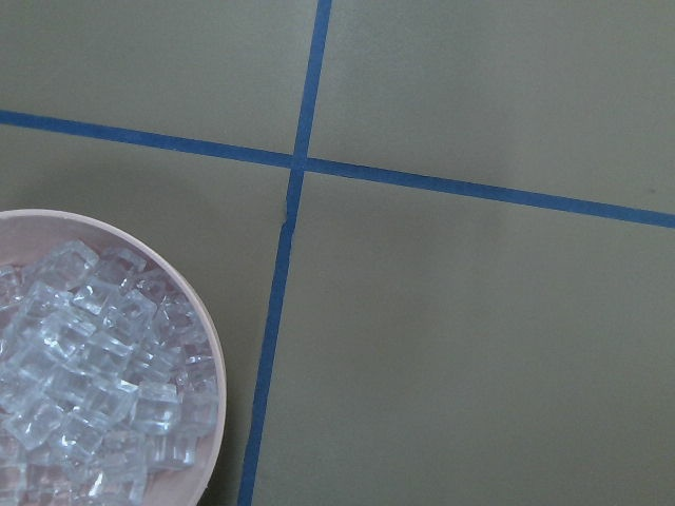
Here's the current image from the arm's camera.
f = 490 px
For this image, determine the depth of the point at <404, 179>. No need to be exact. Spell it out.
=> thirty-six centimetres
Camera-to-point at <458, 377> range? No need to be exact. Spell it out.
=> thirty-five centimetres
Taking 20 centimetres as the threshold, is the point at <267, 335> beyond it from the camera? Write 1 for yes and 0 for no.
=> 1
